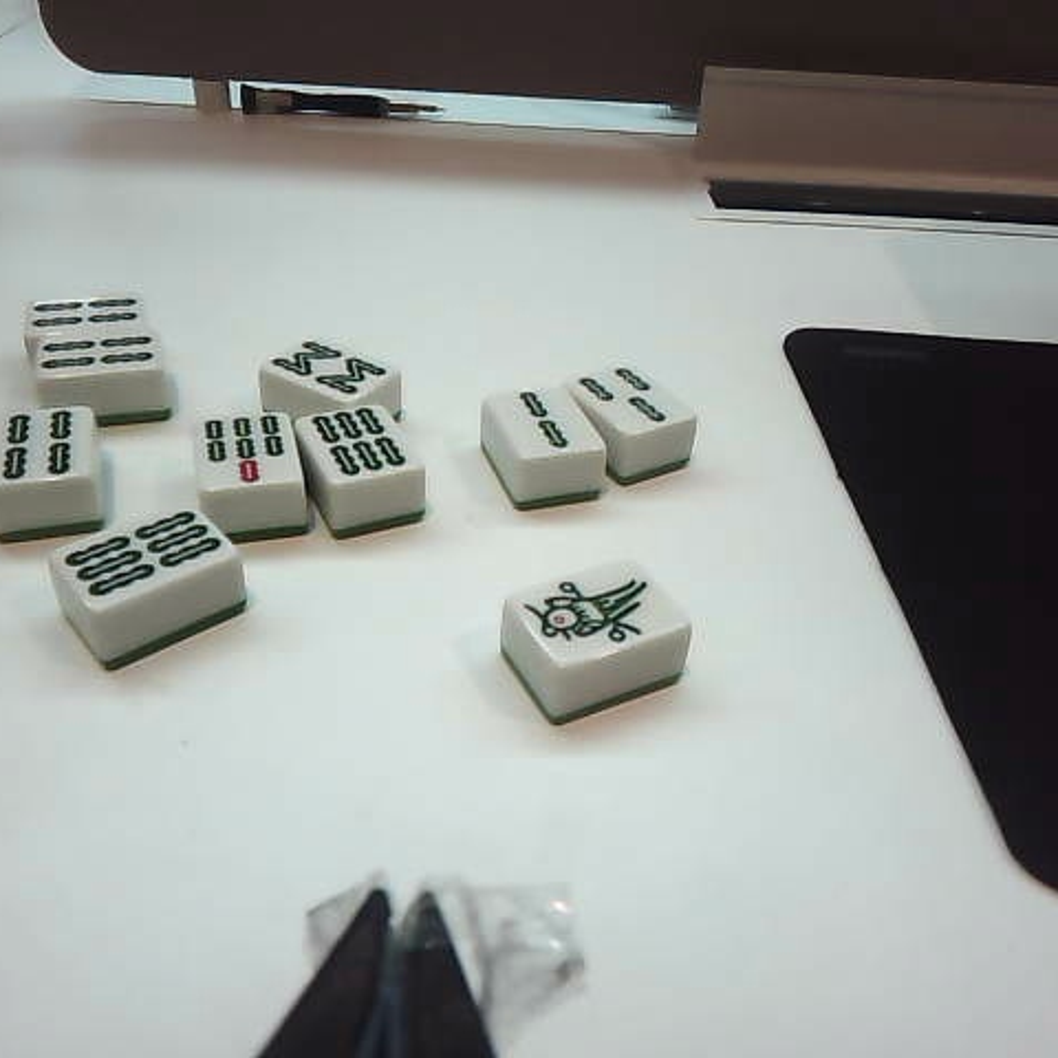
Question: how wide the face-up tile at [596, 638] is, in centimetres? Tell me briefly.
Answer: Around 4.9 cm, I'd say.

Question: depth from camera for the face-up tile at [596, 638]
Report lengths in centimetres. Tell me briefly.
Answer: Somewhere near 26.3 cm.

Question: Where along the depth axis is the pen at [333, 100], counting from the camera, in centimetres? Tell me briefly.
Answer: Roughly 68.9 cm from the viewpoint.

